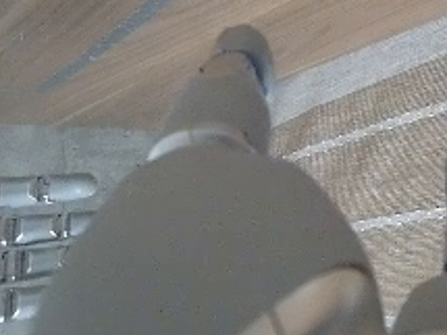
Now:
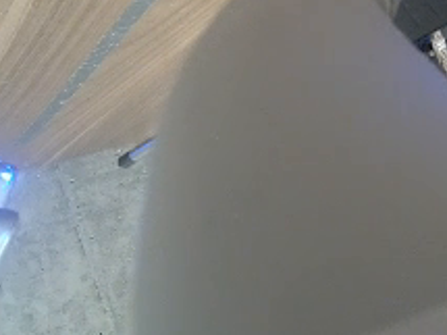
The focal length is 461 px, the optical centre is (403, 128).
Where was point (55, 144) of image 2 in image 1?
[73, 104]
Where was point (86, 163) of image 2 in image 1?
[94, 135]
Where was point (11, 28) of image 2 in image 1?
out of view
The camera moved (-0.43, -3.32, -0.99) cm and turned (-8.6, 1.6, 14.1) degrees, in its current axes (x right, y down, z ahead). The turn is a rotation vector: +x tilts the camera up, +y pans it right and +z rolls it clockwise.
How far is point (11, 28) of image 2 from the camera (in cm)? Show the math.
Match in image 1: out of view, so can't triangulate
Estimated depth: about 32.2 cm
